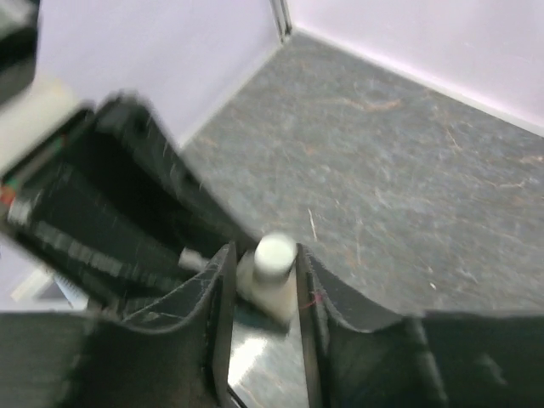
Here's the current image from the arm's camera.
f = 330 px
Question: width of the frosted round brush cap seen at (x=276, y=248), in inches?
Answer: 0.6 inches.

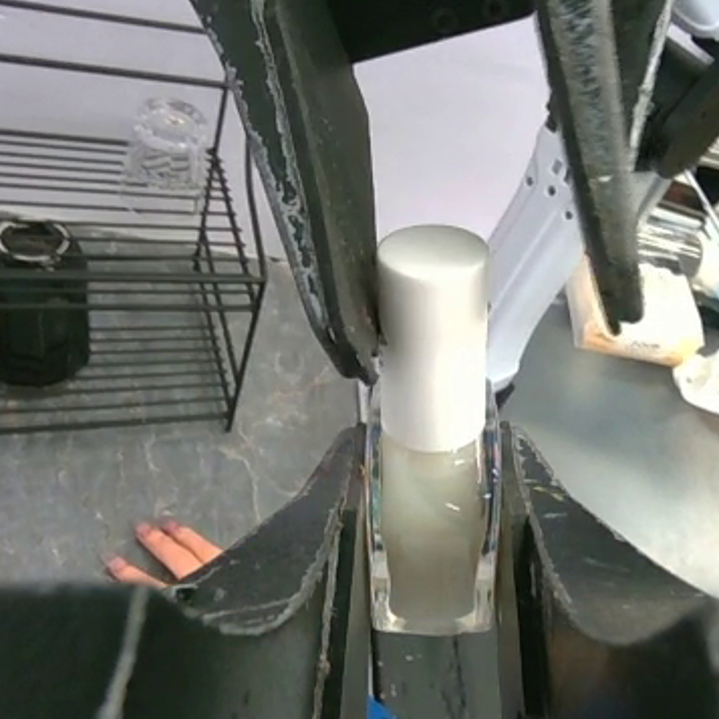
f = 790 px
Question: width of the white cap seen at (x=434, y=268), in inches?
Answer: 0.6 inches.

